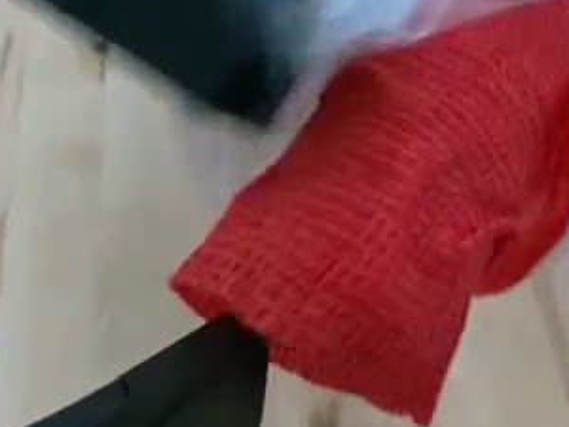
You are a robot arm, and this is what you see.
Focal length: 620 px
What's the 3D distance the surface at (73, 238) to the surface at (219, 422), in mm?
That's roughly 253 mm.
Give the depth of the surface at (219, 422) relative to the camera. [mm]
Depth: 82 mm.
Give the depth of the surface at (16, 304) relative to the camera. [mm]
Approximately 299 mm.
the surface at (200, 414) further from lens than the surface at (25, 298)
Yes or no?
no
